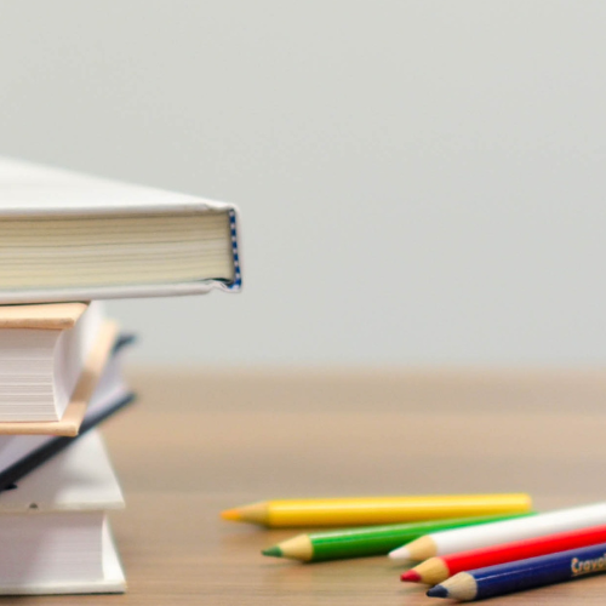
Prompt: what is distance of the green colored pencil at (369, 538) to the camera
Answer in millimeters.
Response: 489

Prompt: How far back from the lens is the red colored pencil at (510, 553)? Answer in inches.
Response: 18.6

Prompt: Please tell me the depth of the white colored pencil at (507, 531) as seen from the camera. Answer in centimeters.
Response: 48.4

